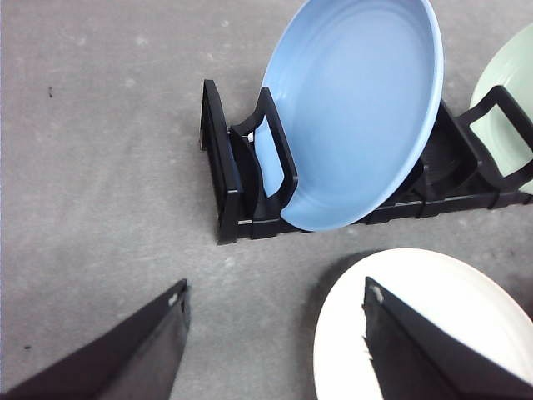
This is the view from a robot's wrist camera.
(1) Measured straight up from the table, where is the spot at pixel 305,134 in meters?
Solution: Its height is 0.051 metres.
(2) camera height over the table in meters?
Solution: The camera is at 0.303 metres.
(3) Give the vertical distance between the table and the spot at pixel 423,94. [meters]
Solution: It's 0.157 metres up.
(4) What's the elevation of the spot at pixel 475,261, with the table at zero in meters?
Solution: It's 0.000 metres up.
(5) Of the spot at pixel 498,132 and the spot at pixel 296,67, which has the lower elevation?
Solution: It's the spot at pixel 498,132.
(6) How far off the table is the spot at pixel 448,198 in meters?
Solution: It's 0.022 metres up.
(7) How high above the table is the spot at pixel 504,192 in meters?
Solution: Its height is 0.024 metres.
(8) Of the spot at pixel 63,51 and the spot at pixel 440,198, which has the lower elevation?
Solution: It's the spot at pixel 63,51.
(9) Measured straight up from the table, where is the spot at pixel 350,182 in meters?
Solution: Its height is 0.077 metres.
